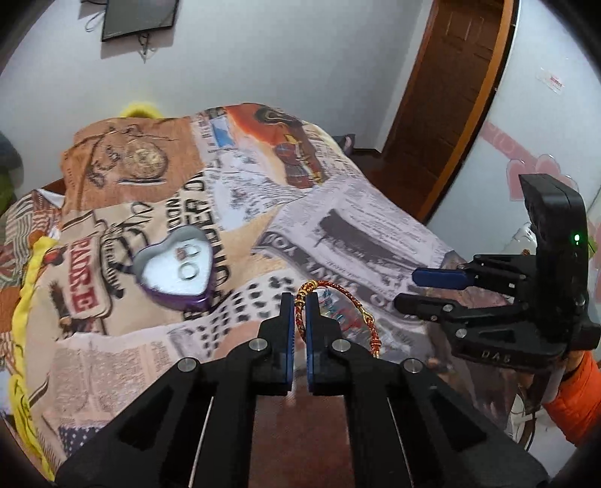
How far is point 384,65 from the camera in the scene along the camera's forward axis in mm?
1416

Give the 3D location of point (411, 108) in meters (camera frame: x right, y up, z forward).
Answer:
(0.972, 1.170, 1.615)

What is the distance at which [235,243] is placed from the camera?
28.7 cm

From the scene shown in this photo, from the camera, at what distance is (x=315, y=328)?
91mm

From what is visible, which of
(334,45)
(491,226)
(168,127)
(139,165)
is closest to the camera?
(139,165)

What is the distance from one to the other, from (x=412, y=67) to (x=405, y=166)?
0.959m

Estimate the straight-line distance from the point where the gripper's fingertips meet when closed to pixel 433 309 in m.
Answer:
0.098

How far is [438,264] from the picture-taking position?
300 mm

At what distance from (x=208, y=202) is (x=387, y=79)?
2029mm

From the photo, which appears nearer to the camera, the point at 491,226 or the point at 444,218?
the point at 491,226

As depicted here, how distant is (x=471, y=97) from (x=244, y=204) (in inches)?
73.25

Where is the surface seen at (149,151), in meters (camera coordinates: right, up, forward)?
(-0.372, 0.221, 0.446)

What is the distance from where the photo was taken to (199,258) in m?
0.240

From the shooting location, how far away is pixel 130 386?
137mm

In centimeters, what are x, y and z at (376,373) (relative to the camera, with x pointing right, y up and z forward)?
(2.4, -4.2, 6.3)

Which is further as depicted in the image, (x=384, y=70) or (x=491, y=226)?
(x=384, y=70)

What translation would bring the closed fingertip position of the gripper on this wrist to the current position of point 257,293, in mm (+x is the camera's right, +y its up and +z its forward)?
(-40, -14, 78)

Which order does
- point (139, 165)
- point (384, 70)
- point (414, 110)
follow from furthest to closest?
point (414, 110) → point (384, 70) → point (139, 165)

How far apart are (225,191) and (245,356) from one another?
0.333 meters

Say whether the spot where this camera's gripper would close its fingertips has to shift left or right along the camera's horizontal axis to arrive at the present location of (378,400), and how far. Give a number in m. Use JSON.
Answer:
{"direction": "right", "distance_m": 0.022}

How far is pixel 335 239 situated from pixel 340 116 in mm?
1725

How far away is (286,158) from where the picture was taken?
1.762 feet

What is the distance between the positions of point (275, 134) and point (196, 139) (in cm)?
23.3

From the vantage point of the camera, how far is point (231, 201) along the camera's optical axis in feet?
1.122

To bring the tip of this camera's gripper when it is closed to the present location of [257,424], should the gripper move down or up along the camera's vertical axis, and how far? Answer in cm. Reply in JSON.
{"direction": "down", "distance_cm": 9.2}

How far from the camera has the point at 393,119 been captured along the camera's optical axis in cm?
182.5

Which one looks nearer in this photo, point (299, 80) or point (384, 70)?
point (299, 80)
